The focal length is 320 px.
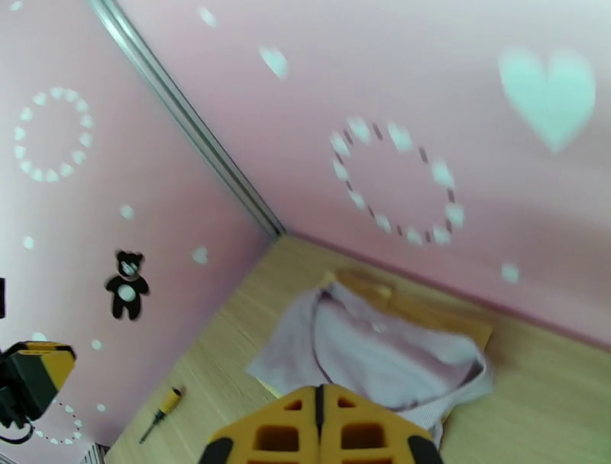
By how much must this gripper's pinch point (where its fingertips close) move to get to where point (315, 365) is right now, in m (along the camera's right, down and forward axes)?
(-0.005, 0.098, 0.270)

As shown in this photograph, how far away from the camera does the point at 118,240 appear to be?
1.680 feet

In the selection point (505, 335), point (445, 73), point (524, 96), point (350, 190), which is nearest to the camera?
point (524, 96)

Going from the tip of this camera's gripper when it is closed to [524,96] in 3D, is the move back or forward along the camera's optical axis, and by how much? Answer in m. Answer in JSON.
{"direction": "forward", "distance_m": 0.067}

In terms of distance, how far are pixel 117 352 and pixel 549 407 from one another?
2.415 ft

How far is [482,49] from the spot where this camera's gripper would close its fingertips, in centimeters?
20.7

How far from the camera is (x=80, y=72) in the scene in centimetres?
37.4

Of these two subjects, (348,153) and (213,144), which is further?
(213,144)

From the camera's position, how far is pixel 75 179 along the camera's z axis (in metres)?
0.430

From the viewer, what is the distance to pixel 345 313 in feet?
1.263

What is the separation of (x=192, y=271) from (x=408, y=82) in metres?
0.550

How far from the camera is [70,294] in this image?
46.2 centimetres

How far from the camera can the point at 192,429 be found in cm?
43.1

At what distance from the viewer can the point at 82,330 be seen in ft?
1.595

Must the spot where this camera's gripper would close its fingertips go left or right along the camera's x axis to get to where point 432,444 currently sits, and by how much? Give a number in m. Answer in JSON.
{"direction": "right", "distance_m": 0.023}

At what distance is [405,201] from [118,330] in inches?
23.01

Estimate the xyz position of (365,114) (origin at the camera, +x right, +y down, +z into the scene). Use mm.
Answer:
(44, -116, 278)

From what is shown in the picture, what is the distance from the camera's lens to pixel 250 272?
2.100 ft

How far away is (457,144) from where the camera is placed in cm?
23.3

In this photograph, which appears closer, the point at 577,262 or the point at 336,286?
the point at 577,262

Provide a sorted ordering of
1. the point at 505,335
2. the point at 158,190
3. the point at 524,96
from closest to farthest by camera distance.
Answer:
the point at 524,96
the point at 505,335
the point at 158,190

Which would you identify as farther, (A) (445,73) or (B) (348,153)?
(B) (348,153)

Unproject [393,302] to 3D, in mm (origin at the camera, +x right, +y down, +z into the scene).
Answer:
(103, 84, 423)

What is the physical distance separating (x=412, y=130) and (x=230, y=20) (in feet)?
0.750

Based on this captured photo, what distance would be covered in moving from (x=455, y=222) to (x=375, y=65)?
0.173m

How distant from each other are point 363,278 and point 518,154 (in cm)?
32.7

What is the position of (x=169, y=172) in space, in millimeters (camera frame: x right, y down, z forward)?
(-275, -126, 546)
